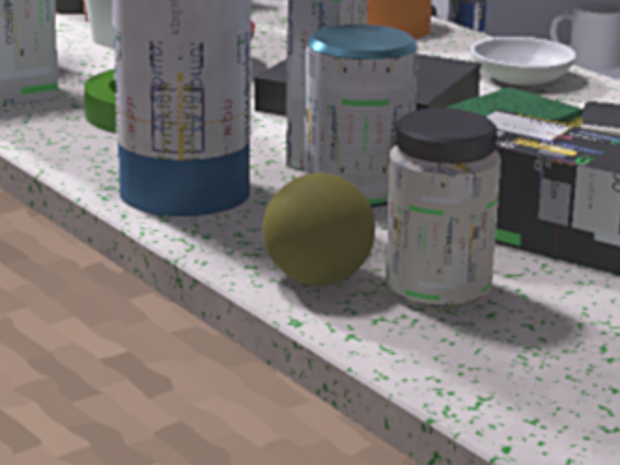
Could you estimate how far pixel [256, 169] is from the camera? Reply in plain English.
It's roughly 109.5 centimeters from the lens.
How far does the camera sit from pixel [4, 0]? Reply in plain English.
The depth is 118.4 centimeters.
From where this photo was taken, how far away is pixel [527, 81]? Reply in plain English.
Roughly 127.8 centimeters.
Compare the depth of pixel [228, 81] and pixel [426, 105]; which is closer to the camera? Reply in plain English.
Pixel [228, 81] is in front.
